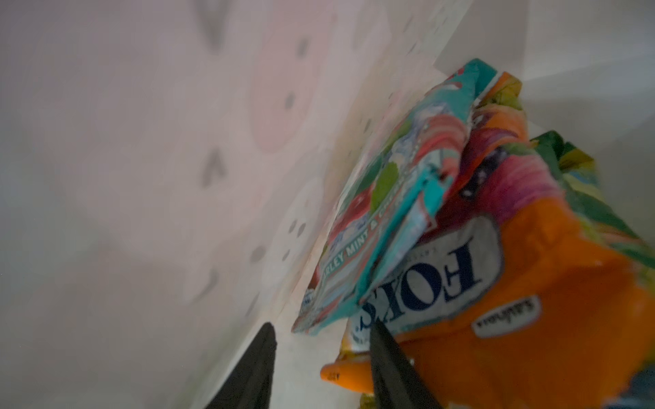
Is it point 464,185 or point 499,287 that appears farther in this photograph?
point 464,185

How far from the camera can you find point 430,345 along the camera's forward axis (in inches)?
3.49

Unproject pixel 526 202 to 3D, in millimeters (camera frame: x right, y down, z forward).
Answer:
(66, 0, 73)

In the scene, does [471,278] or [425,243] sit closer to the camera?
[471,278]

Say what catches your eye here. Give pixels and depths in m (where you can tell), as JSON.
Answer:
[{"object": "orange snack", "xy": [531, 318], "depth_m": 0.063}, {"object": "teal snack", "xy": [383, 198]}]

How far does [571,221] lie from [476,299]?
3.4 centimetres

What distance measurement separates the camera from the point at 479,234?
8.5 centimetres

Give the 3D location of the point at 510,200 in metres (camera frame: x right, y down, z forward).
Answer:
(0.064, -0.001, 0.078)

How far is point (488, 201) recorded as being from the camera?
8.6cm

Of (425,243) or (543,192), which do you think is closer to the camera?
(543,192)

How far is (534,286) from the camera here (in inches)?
2.55

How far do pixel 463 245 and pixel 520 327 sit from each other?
30 millimetres

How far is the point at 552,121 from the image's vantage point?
159mm

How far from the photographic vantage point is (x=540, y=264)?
0.064m

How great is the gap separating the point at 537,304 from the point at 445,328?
0.103ft

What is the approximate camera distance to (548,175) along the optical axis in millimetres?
77

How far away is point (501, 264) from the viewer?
7.4 centimetres
